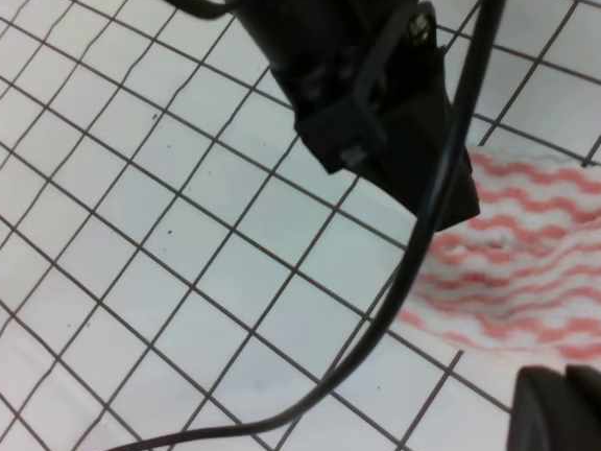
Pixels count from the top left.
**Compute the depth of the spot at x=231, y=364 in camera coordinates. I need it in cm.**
32.6

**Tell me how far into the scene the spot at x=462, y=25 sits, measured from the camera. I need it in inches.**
13.8

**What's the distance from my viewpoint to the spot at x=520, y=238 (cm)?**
28.9

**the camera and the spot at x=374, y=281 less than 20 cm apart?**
no

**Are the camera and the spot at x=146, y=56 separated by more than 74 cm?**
no

